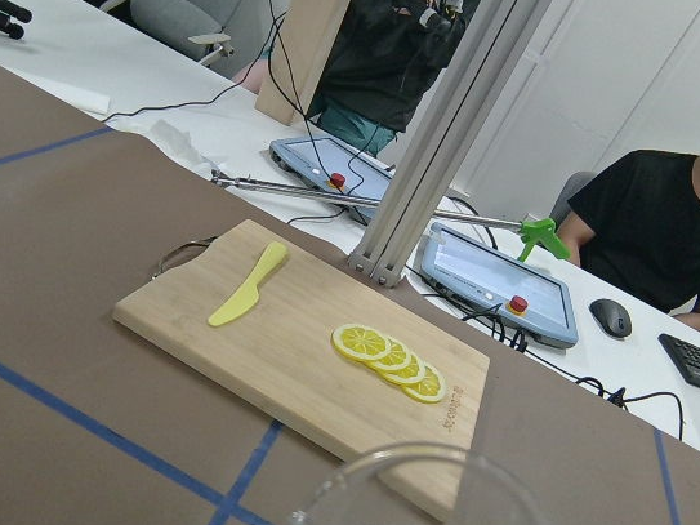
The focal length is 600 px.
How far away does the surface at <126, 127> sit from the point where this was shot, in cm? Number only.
103.5
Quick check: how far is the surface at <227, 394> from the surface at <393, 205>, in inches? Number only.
11.8
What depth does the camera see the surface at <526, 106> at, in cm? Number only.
244.3
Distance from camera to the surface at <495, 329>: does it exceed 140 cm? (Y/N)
N.
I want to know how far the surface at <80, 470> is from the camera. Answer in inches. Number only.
15.7
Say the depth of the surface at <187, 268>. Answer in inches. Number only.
23.1
